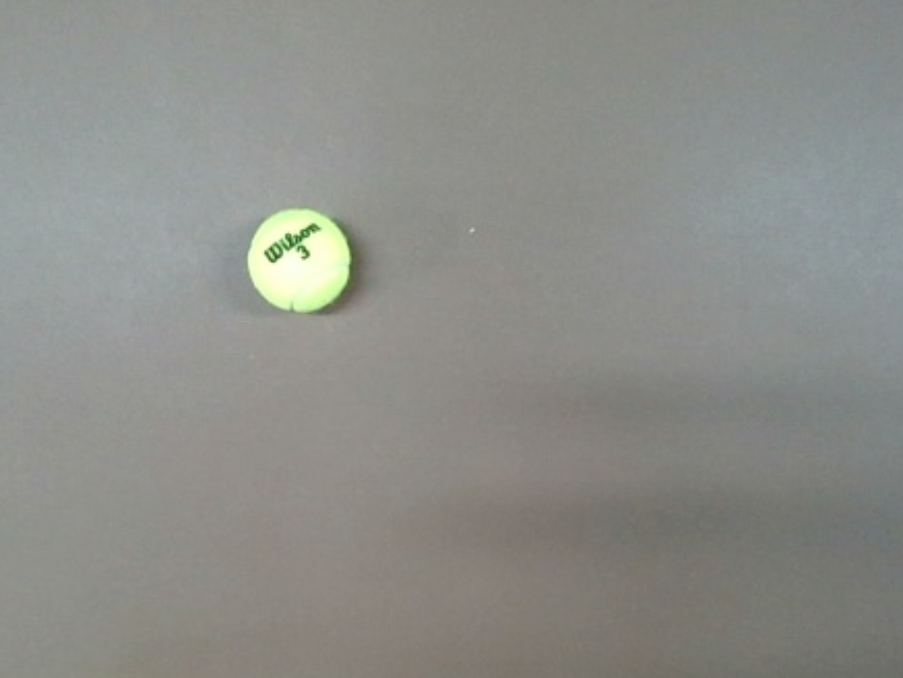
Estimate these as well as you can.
the ball at <300, 255> span across: 6.7cm
the ball at <300, 255> camera distance: 51.6cm
